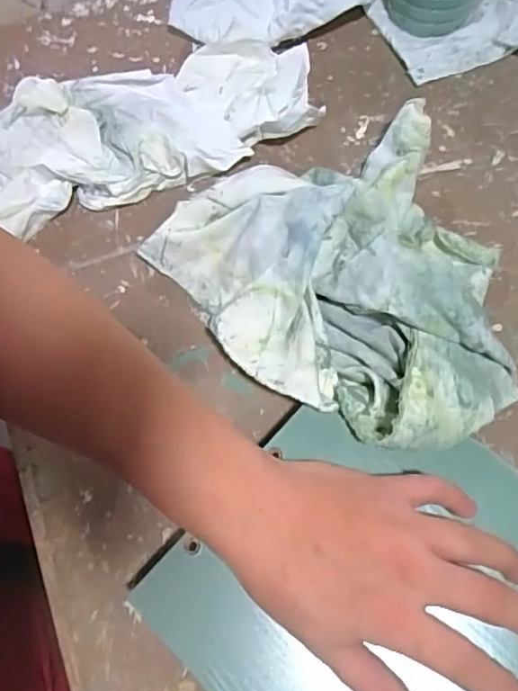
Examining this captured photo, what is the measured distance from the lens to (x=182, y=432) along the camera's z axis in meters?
0.263

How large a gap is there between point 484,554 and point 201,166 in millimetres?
289

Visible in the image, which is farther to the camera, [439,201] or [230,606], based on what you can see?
[439,201]

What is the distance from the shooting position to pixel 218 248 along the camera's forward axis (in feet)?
1.221

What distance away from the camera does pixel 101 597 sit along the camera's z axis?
1.073 ft

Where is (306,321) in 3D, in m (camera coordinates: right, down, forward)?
(0.027, -0.014, 0.337)

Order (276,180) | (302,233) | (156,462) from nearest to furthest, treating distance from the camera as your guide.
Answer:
(156,462) → (302,233) → (276,180)

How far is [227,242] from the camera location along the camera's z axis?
37.0 centimetres

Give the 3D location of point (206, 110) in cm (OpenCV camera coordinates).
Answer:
(-3.6, -16.2, 39.0)

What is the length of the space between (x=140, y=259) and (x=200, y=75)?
6.05 inches

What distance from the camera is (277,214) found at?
1.163ft

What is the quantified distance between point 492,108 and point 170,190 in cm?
23.8

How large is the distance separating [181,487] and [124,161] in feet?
0.777

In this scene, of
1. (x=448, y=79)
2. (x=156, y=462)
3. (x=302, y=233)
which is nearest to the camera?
(x=156, y=462)

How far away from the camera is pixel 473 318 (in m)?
0.322

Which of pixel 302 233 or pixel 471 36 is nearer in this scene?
pixel 302 233

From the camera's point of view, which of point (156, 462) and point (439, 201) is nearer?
point (156, 462)

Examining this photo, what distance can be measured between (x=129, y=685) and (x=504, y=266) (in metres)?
0.329

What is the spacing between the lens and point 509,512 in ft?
1.071

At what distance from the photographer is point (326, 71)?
0.430m

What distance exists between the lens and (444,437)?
1.045 ft

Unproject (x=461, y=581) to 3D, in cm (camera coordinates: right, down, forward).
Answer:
(9.4, 10.9, 27.7)

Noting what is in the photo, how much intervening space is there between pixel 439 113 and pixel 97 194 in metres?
0.251
